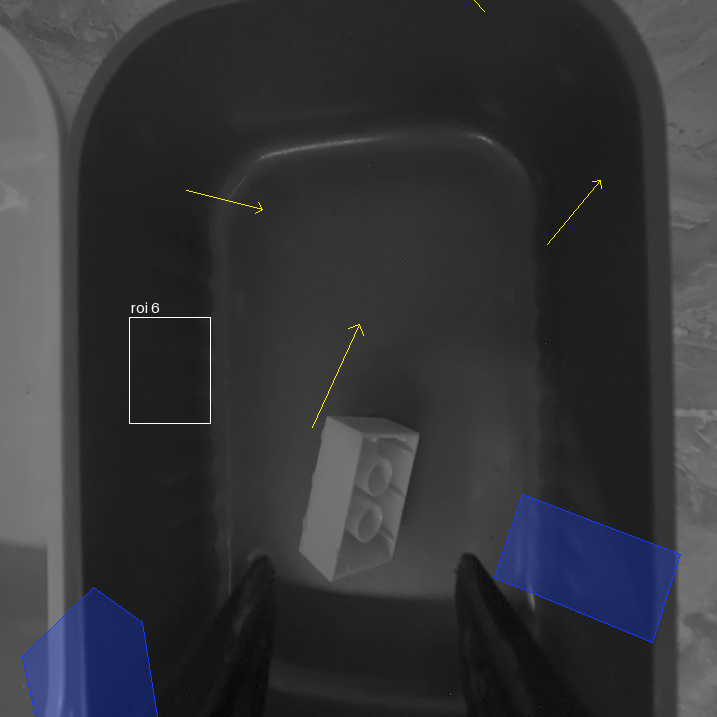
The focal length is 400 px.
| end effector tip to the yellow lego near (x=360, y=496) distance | 1.5 in |
